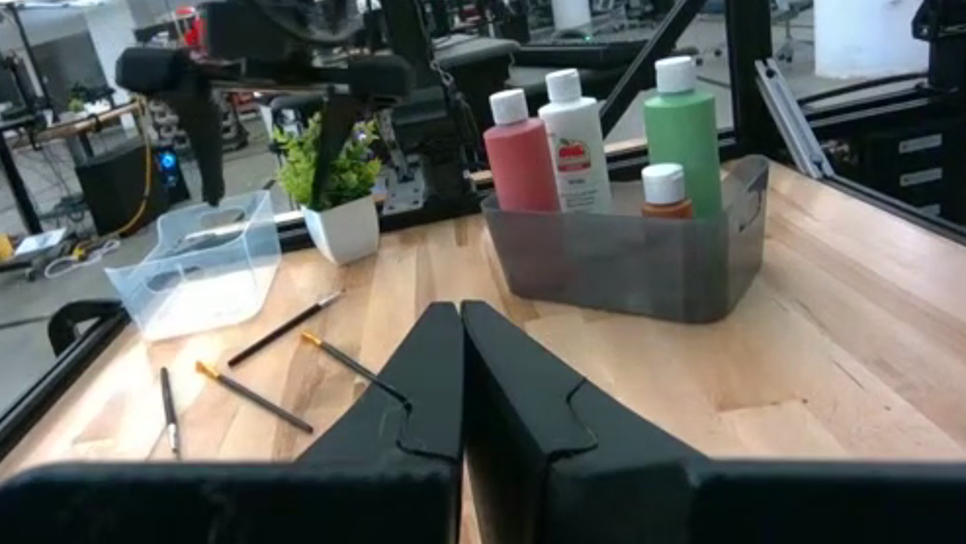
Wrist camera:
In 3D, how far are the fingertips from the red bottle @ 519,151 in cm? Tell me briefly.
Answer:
Approximately 40.7 centimeters.
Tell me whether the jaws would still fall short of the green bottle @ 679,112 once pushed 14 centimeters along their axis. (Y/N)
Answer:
Y
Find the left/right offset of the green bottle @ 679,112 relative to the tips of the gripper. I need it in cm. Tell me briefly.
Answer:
19.1 centimeters to the right, more or less.
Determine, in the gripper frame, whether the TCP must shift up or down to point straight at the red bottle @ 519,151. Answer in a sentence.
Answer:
Shift down.
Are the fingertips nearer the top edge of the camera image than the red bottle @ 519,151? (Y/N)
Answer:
N.
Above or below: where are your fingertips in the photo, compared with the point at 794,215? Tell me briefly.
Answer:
In the photo, the fingertips are below the point at 794,215.
